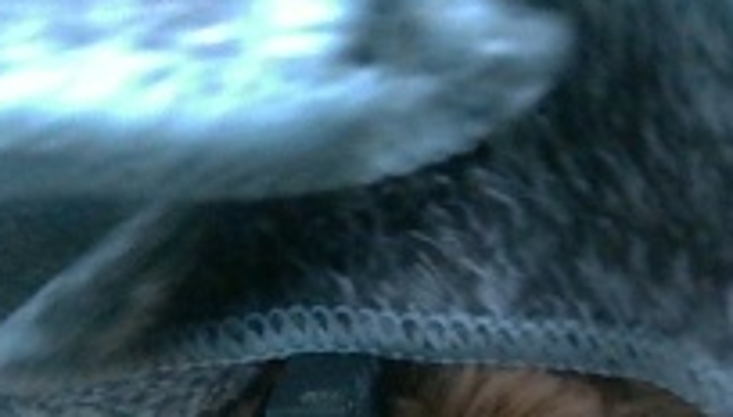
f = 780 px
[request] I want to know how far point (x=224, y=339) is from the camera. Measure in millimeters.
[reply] approx. 90 millimeters
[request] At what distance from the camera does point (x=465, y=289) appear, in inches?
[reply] approx. 3 inches
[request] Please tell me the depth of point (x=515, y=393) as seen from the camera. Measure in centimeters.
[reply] approx. 9 centimeters
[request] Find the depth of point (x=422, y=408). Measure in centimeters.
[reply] approx. 9 centimeters
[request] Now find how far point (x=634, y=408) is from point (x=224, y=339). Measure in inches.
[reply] approx. 2 inches
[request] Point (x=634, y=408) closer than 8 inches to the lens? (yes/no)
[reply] yes
